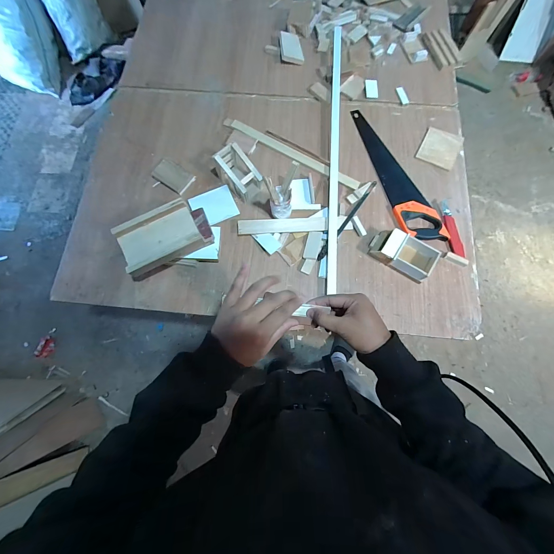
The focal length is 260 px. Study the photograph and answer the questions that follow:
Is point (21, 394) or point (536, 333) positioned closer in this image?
point (21, 394)

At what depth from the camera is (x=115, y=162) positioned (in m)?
0.823

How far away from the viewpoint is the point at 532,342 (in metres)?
1.374

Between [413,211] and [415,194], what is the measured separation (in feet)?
0.266

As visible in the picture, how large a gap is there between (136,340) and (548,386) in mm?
2207

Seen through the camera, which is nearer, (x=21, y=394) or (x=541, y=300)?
(x=21, y=394)

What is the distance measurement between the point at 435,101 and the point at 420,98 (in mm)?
54

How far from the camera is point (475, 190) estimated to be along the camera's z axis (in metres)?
1.685

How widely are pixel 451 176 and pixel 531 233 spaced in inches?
49.37

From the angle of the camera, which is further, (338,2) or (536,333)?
(536,333)

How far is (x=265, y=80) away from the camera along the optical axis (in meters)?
0.936

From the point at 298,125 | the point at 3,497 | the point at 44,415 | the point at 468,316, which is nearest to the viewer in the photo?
the point at 468,316

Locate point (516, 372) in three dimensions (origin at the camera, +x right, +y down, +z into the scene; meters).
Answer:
(1.270, 0.506, 1.359)

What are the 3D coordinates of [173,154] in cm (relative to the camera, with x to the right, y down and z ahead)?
(-34.6, -41.0, 85.8)

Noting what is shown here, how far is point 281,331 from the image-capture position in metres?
0.363

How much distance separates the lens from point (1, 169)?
173.1 centimetres

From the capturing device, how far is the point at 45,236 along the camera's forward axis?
1.586 metres

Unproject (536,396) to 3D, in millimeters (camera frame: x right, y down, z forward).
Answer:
(1346, 620, 1328)

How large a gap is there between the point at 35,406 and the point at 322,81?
191.0 centimetres

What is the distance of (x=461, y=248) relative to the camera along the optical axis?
742 millimetres

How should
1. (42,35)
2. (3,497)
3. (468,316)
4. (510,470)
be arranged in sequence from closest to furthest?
(510,470) → (468,316) → (3,497) → (42,35)

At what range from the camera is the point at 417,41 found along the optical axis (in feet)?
3.186

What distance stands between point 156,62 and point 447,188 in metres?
1.142
